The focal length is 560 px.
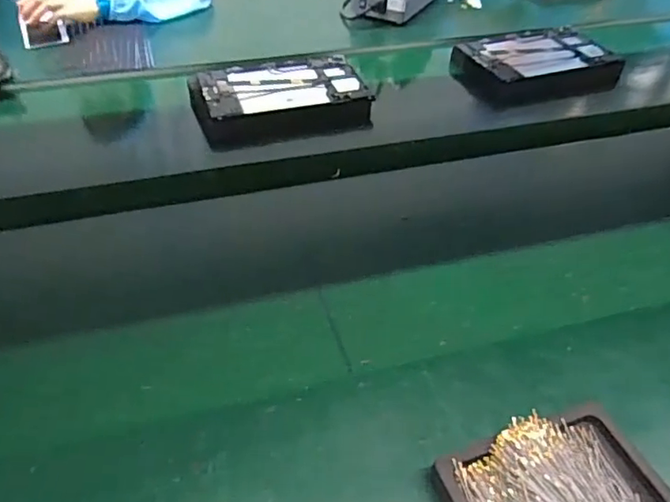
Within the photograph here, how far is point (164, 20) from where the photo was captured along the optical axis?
1.01m

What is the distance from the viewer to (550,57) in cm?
96.4

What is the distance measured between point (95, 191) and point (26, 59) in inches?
18.54

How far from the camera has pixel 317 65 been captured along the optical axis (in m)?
0.89

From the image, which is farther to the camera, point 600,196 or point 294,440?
point 600,196

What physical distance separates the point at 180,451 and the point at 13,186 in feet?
2.85

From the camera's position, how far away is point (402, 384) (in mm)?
485

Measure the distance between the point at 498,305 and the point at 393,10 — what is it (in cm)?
67.7

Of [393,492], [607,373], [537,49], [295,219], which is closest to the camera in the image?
[393,492]

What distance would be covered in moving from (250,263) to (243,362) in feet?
0.49

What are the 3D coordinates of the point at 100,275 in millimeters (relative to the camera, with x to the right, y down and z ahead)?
(-237, 25, 554)

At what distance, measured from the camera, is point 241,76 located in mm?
849

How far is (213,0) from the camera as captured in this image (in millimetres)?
1093

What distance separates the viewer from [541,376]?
49.9 cm

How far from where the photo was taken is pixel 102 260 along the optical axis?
1.833 feet

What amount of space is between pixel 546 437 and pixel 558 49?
2.510 ft

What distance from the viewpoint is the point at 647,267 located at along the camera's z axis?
603 mm

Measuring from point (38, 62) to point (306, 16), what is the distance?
0.55 m

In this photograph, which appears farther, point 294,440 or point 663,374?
point 663,374

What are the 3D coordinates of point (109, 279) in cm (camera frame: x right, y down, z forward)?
(-22.9, 2.9, 55.5)

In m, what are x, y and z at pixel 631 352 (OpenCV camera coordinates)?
(0.274, 0.094, 0.520)

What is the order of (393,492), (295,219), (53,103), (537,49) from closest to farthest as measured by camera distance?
(393,492)
(295,219)
(537,49)
(53,103)

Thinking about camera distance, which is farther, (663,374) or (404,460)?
(663,374)
